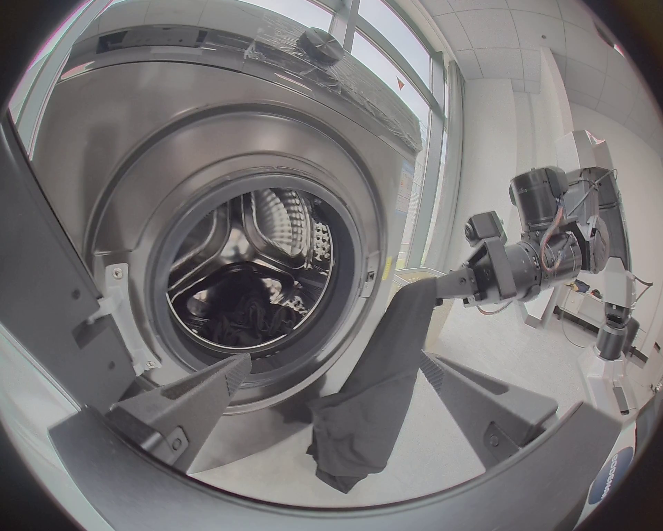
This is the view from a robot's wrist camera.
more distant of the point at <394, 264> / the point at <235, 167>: The point at <394, 264>
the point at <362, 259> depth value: 33.2 centimetres
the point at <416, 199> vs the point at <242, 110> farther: The point at <416, 199>
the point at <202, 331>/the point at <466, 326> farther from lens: The point at <466, 326>
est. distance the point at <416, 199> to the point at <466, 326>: 128.8 centimetres
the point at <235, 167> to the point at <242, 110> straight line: 5.9 centimetres
